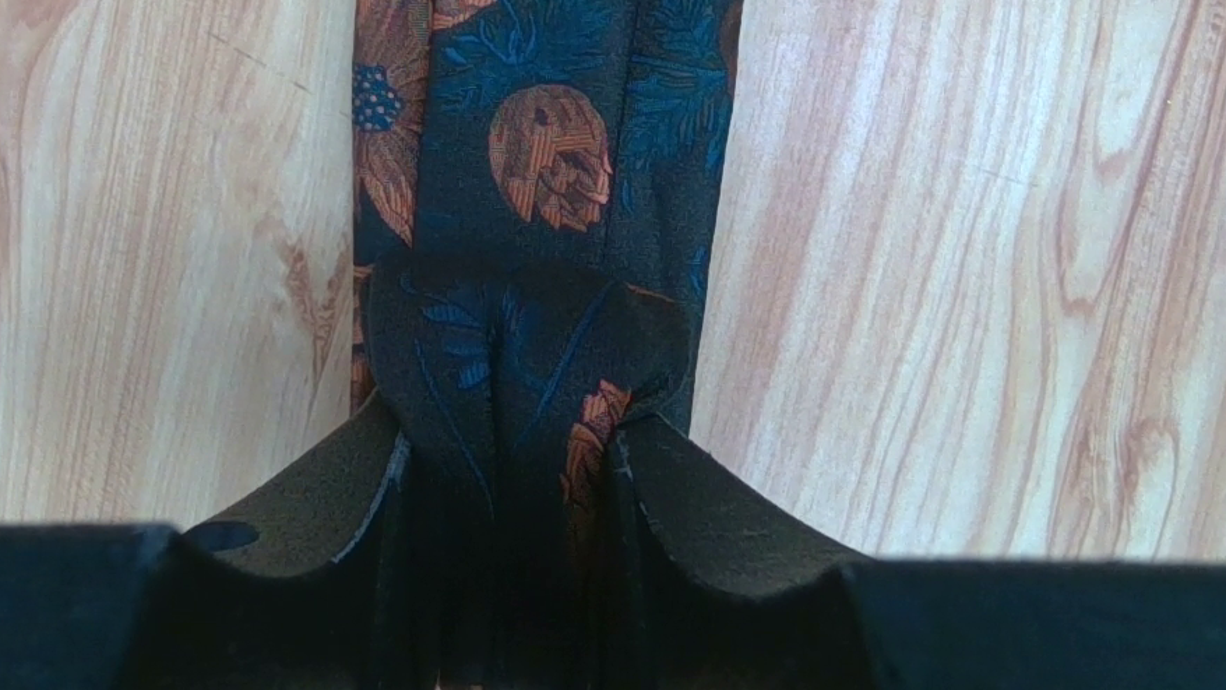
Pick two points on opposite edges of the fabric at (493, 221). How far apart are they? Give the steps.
Physical span ≈ 6.0 cm
Edge pixels: (354, 211), (711, 237)
Span in the image = √((711 - 354)² + (237 - 211)²) = 358 px
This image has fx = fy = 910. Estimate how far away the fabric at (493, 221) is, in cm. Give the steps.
Distance = focal length × physical span / span in the image = 910 × 6.0 / 358 = 15.3 cm
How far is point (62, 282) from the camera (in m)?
0.162
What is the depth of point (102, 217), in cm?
16.2
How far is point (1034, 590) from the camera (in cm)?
3.3
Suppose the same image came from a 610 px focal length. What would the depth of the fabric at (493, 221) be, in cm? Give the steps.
Distance = focal length × physical span / span in the image = 610 × 6.0 / 358 = 10.2 cm
